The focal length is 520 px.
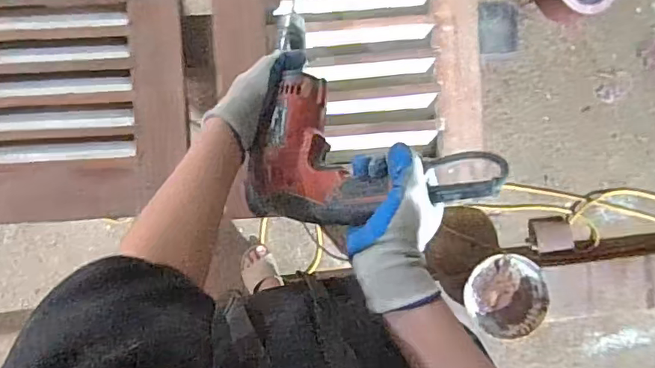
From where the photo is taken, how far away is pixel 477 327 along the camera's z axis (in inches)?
53.20

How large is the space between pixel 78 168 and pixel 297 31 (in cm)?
30.9

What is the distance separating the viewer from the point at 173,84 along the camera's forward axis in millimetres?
640

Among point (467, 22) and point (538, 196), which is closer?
point (467, 22)

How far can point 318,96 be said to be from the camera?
54.2cm

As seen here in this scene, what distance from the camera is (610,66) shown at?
4.773 feet

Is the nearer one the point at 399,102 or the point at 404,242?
the point at 404,242

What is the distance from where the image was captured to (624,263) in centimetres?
144.5

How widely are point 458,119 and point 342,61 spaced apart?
0.530 feet

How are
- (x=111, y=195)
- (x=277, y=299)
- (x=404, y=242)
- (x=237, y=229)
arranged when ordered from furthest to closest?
(x=237, y=229), (x=111, y=195), (x=277, y=299), (x=404, y=242)

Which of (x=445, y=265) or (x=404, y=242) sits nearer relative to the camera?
(x=404, y=242)

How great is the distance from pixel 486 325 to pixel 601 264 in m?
0.373

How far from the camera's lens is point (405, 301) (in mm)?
411

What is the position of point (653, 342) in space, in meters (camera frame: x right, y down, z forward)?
(0.919, 0.449, 1.484)

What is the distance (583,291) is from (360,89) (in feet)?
3.647

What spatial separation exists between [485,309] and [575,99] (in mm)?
628

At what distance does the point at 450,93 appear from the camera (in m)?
0.652

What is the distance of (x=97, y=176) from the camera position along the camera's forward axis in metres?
0.627

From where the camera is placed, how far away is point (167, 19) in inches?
25.27

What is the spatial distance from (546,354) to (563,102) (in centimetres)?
70.1

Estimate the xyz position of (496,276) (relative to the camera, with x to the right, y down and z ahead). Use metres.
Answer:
(0.440, 0.241, 1.365)

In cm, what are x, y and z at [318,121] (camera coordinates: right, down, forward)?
(-0.9, -6.5, 54.1)

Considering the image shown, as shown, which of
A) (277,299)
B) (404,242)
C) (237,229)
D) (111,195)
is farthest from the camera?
(237,229)
